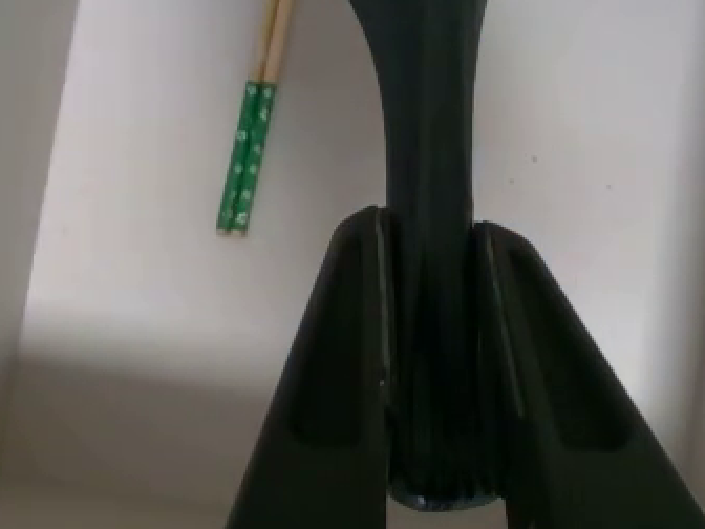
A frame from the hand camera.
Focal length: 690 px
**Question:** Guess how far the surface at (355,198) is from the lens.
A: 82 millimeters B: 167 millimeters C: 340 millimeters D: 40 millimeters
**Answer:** C

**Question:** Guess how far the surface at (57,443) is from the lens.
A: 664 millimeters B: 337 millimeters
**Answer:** B

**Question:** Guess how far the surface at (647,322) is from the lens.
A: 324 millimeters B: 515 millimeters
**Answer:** A

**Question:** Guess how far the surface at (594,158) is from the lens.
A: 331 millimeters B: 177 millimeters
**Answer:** A

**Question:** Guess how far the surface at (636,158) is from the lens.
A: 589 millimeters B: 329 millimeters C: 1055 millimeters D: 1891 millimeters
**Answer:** B

